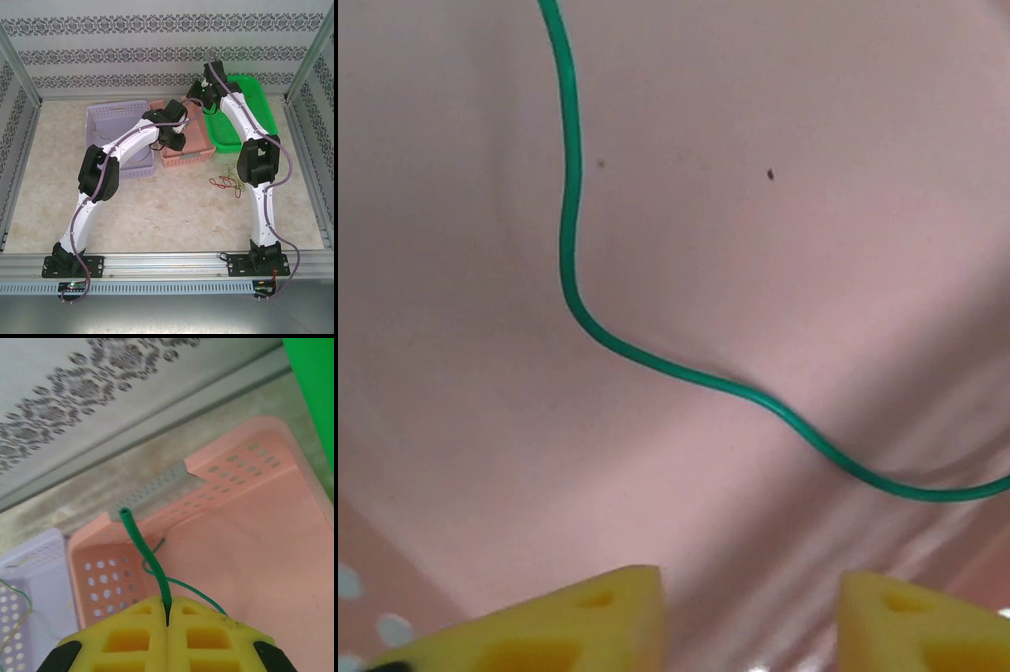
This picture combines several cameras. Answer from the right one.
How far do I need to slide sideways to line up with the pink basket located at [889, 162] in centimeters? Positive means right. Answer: 3.3
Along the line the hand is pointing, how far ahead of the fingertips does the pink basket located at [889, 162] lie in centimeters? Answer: 9.0
